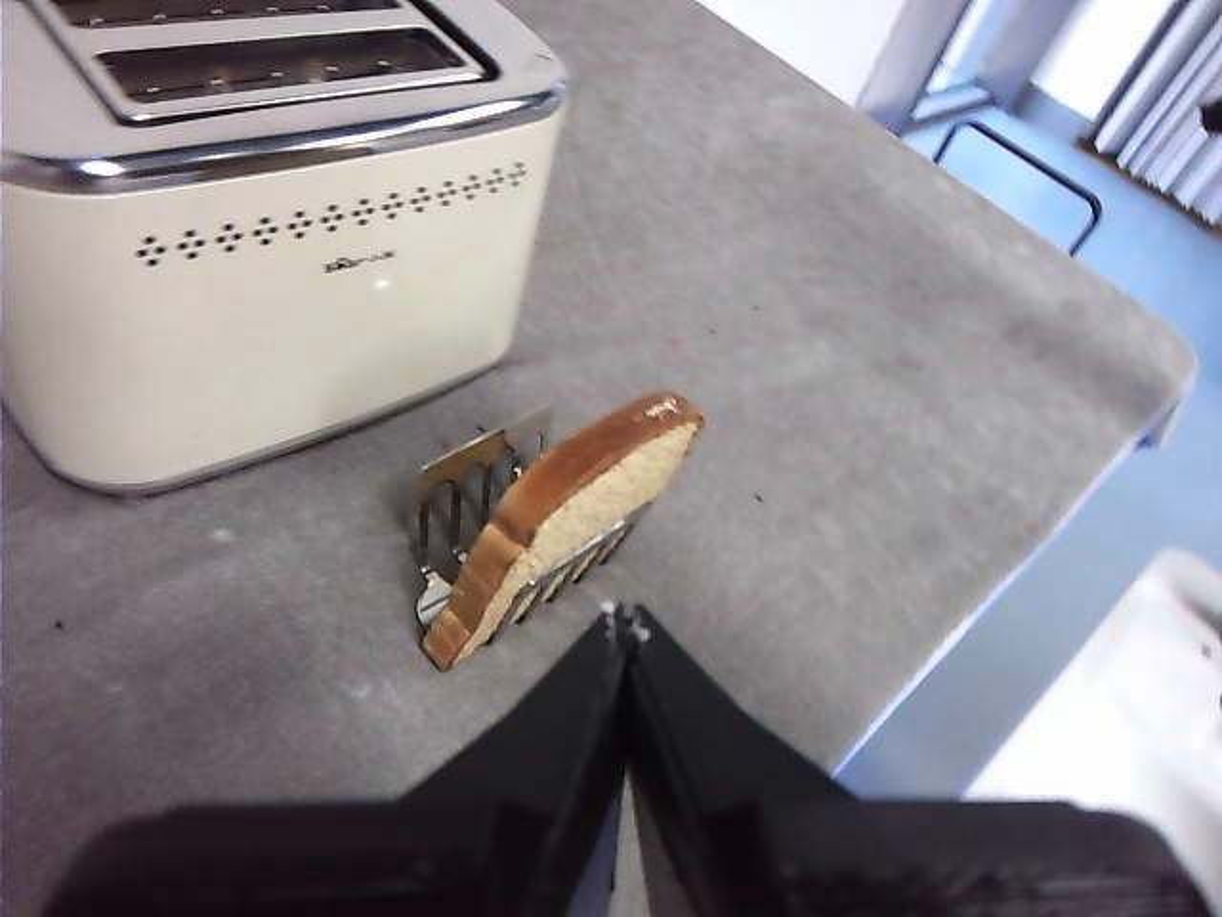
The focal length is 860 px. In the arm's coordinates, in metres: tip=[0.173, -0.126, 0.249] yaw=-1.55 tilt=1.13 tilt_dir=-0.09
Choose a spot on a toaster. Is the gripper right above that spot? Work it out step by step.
Toaster: at (251, 268)
Going straight down, the gripper lands: below the picture
Gap right in the picture ≈ -0.122 m
Gap up in the picture ≈ 0.211 m
Picture right, in the arm's axes = (cos(yaw), sin(yaw)) = (cos(-1.55), sin(-1.55)) = (0.021, -1.000)
Picture up, in the arm's axes = (-sin(yaw), cos(yaw)) = (1.000, 0.021)
Move = gap right * picture right + gap up * picture up = -0.122 * (0.021, -1.000) + 0.211 * (1.000, 0.021) = (0.208, 0.126) m
Target = tip + move = (0.173, -0.126) + (0.208, 0.126) = (0.381, 0.000) m
Distance to move = sqrt(0.208^2 + 0.126^2) = 0.243 m
Lined up (within 0.02 m)? 0.243 >= 0.02, so no
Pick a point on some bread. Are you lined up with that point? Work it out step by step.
Bread: at (568, 512)
Going straight down, the gripper lands: below the picture
Gap right in the picture ≈ 0.009 m
Gap up in the picture ≈ 0.135 m
Picture right, in the arm's axes = (cos(yaw), sin(yaw)) = (cos(-1.55), sin(-1.55)) = (0.021, -1.000)
Picture up, in the arm's axes = (-sin(yaw), cos(yaw)) = (1.000, 0.021)
Move = gap right * picture right + gap up * picture up = 0.009 * (0.021, -1.000) + 0.135 * (1.000, 0.021) = (0.135, -0.006) m
Target = tip + move = (0.173, -0.126) + (0.135, -0.006) = (0.308, -0.132) m
Distance to move = sqrt(0.135^2 + (-0.006)^2) = 0.135 m
Lined up (within 0.02 m)? 0.135 >= 0.02, so no
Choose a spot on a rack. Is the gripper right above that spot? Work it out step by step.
Rack: at (468, 501)
Going straight down, the gripper lands: below the picture
Gap right in the picture ≈ -0.028 m
Gap up in the picture ≈ 0.221 m
Picture right, in the arm's axes = (cos(yaw), sin(yaw)) = (cos(-1.55), sin(-1.55)) = (0.021, -1.000)
Picture up, in the arm's axes = (-sin(yaw), cos(yaw)) = (1.000, 0.021)
Move = gap right * picture right + gap up * picture up = -0.028 * (0.021, -1.000) + 0.221 * (1.000, 0.021) = (0.220, 0.033) m
Target = tip + move = (0.173, -0.126) + (0.220, 0.033) = (0.393, -0.093) m
Distance to move = sqrt(0.220^2 + 0.033^2) = 0.222 m
Lined up (within 0.02 m)? 0.222 >= 0.02, so no
